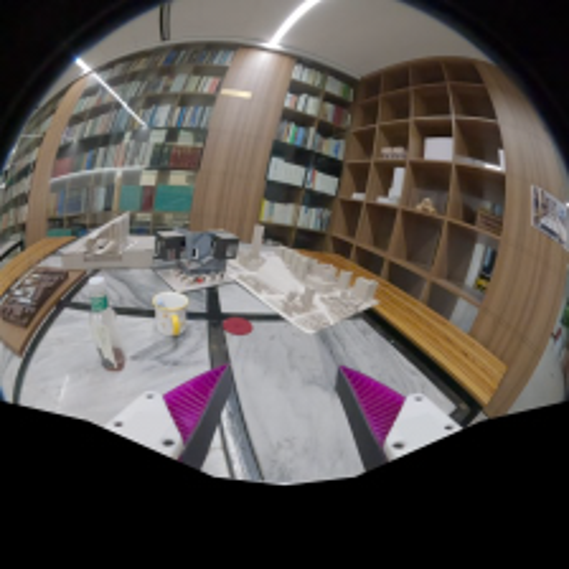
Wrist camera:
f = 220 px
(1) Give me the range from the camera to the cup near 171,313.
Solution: 0.496 metres.
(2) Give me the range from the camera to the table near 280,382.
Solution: 0.468 metres.
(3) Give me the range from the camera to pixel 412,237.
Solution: 1.921 metres.
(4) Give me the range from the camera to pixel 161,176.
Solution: 1.888 metres.
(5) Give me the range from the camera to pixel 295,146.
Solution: 2.243 metres.
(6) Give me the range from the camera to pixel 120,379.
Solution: 0.335 metres.
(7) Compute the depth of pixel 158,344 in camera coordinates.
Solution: 0.482 metres.
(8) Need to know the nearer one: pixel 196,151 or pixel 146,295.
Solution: Pixel 146,295.
